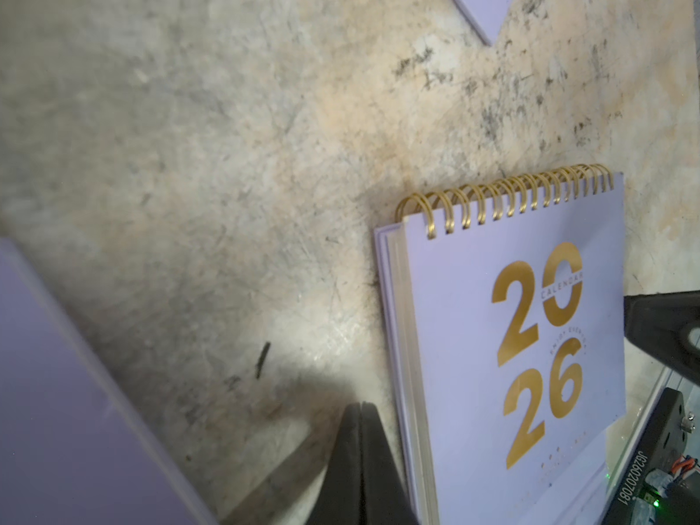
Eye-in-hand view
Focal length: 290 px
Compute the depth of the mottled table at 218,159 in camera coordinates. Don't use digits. seventy-four millimetres
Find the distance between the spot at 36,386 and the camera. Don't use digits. fifty-three millimetres
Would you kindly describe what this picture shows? The picture shows a spiral-bound lavender 2026 calendar resting on a worn, mottled surface, with other flat purple items partly in view and dark gripper parts at the edges.
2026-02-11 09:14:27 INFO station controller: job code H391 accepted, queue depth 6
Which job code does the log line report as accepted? Job code H391.
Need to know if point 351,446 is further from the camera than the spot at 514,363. no
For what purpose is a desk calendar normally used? It is normally used for keeping track of dates and planning upcoming events.
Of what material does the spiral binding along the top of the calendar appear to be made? The binding appears to be made of gold-coloured metal wire.
